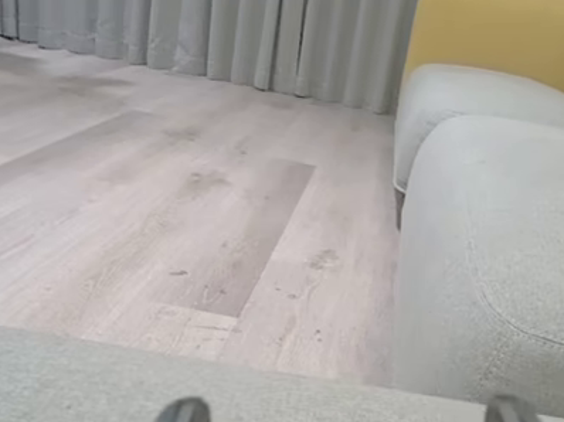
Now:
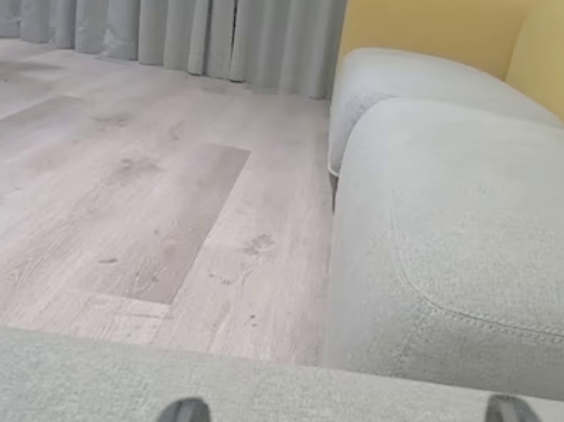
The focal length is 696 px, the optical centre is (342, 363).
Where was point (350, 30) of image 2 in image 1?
[417, 46]
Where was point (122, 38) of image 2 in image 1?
[192, 54]
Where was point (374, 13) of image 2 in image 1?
[441, 29]
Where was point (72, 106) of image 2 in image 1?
[144, 121]
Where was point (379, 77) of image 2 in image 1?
[446, 93]
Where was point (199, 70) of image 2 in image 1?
[265, 85]
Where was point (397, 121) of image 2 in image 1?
[469, 138]
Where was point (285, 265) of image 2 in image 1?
[350, 280]
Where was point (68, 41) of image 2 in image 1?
[141, 57]
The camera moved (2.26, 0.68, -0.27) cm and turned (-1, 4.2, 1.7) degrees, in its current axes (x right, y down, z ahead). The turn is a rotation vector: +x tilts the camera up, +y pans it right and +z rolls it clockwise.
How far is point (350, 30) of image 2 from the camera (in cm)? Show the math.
Same point in image 1: (417, 46)
Lens distortion: small
With the camera's turn undone = (417, 46) rotated by (1, -4.2, -1.7) degrees = (356, 31)
Disparity in x = 356 - 350 = 6 px, too small to triangulate
Depth ≈ 276.3 cm
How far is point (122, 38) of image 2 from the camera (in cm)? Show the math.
Same point in image 1: (192, 54)
Lens distortion: small
With the camera's turn undone = (192, 54) rotated by (1, -4.2, -1.7) degrees = (127, 39)
Disparity in x = 127 - 122 = 5 px, too small to triangulate
Depth ≈ 327.4 cm
